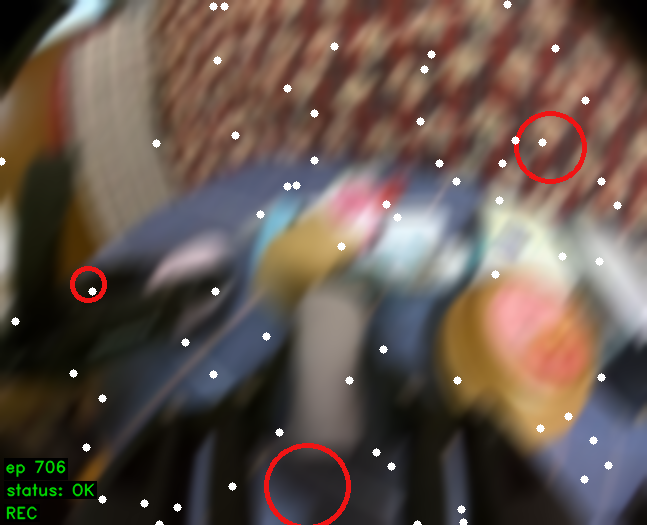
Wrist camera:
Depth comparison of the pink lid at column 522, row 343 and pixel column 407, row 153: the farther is pixel column 407, row 153.
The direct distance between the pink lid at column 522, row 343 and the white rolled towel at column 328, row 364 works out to 0.10m.
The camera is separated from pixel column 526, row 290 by 0.12m.
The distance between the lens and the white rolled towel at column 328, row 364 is 0.10m.
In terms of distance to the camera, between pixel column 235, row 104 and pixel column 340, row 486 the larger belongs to pixel column 235, row 104.
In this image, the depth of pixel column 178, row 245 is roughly 0.29m.
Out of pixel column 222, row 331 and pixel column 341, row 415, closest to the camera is pixel column 341, row 415.
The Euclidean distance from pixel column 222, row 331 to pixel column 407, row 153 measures 0.42m.
